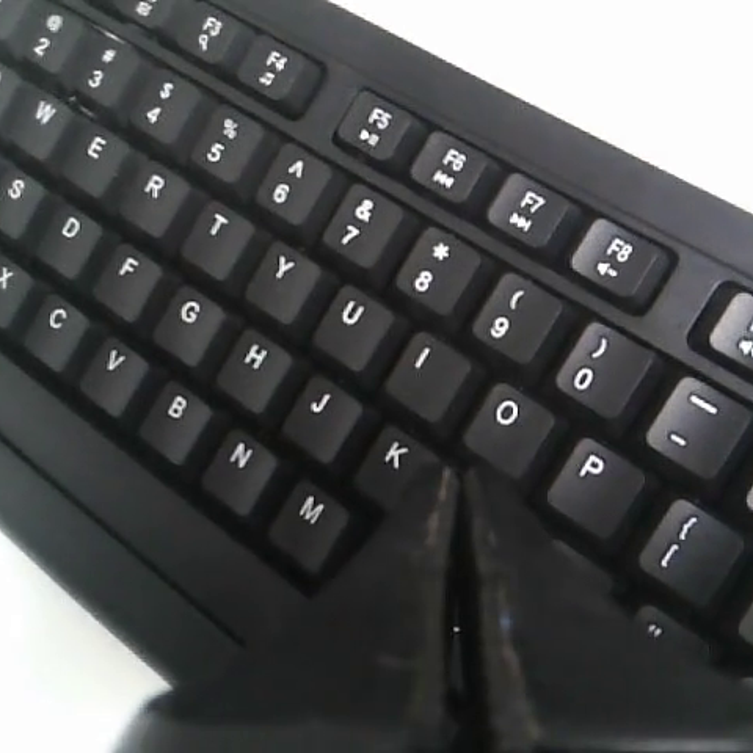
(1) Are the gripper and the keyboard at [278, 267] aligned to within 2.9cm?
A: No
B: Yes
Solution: A
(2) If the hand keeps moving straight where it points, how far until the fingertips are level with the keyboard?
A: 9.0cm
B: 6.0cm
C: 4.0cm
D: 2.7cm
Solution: B
